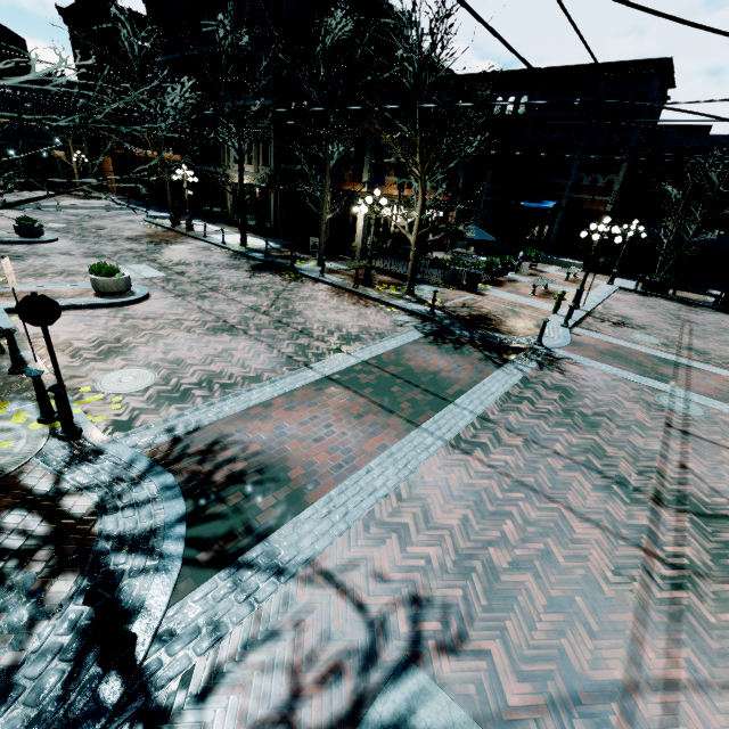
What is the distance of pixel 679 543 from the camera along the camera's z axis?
5.04 meters

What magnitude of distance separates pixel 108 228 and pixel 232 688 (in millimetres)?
25526

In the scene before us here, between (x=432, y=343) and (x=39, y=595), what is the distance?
9270 mm

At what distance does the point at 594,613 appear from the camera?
4.04 metres

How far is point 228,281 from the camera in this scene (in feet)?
46.5

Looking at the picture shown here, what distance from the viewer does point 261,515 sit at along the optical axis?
4.70m

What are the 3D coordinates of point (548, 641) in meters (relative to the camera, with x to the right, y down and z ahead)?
(1.88, 2.83, 3.72)

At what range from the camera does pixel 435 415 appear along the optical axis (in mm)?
7270

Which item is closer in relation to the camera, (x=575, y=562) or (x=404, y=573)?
(x=404, y=573)

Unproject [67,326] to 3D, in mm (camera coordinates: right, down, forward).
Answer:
(-7403, -952, 9094)

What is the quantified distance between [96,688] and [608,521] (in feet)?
20.3

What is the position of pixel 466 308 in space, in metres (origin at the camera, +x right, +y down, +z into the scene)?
(3.93, -2.17, 14.05)

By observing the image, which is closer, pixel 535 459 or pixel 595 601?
pixel 595 601

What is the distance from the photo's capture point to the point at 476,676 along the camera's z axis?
3389 mm

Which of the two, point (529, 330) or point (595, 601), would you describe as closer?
point (595, 601)

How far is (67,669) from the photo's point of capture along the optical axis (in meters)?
3.08

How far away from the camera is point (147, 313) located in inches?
409

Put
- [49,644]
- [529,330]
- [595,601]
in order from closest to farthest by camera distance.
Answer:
[49,644]
[595,601]
[529,330]

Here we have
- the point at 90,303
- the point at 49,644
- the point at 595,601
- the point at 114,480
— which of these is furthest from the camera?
the point at 90,303

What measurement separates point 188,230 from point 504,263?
18.7 meters

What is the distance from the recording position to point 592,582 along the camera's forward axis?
14.3ft

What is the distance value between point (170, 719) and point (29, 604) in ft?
6.11

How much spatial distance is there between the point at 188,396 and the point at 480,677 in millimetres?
6099
